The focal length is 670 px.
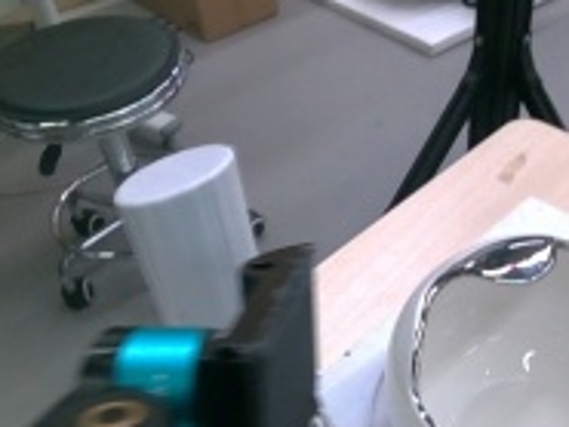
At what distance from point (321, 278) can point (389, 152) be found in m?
1.209

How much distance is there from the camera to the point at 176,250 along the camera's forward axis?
0.108 m

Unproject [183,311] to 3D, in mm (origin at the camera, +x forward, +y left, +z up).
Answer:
(108, 15, -16)

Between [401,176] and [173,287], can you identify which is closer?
[173,287]

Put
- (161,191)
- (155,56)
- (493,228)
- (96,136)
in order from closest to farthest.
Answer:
1. (161,191)
2. (493,228)
3. (96,136)
4. (155,56)

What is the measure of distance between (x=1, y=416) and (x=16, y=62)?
1.924ft

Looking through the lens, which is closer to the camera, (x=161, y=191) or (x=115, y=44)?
(x=161, y=191)

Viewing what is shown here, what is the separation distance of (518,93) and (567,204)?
0.886 metres

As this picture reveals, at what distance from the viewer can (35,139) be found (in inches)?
42.37

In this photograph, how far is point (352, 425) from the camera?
35.1 cm

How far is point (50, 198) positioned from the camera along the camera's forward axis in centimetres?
164.2

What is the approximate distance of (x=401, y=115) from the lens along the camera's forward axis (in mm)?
1760

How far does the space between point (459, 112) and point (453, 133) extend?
46 millimetres

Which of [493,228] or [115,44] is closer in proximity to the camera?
[493,228]

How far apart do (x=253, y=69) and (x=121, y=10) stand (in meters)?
0.735

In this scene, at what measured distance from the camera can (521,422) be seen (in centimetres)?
30.3

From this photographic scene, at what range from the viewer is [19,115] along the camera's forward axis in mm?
1070

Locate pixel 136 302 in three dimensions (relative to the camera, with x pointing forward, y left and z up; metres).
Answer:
(1.350, 0.279, -0.176)

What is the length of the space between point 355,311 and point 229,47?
1807 mm

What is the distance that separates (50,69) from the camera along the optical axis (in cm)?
115.1

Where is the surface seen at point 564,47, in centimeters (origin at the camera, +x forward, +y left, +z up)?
(194.3, -84.2, 50.3)

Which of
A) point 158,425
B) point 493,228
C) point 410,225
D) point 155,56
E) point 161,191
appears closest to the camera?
point 158,425

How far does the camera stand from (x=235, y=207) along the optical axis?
0.110 meters
